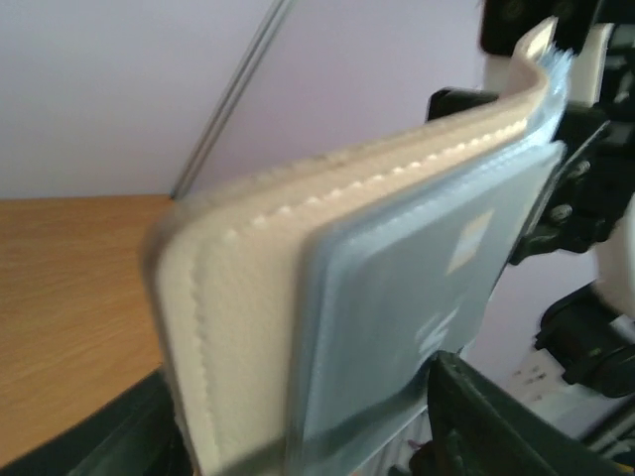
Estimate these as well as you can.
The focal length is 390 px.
I want to know how far the spot at pixel x=25, y=77 is from the camera.
=> 53.8 centimeters
depth from camera for the spot at pixel x=356, y=362
=> 7.0 centimeters
What's the distance from my viewpoint to the spot at pixel x=361, y=358?
=> 7.0 centimeters
delta depth the spot at pixel x=59, y=60 vs the spot at pixel x=483, y=204?
=> 48.8 centimeters
Which is closer: the spot at pixel x=322, y=111, the spot at pixel x=584, y=308?
=> The spot at pixel x=584, y=308
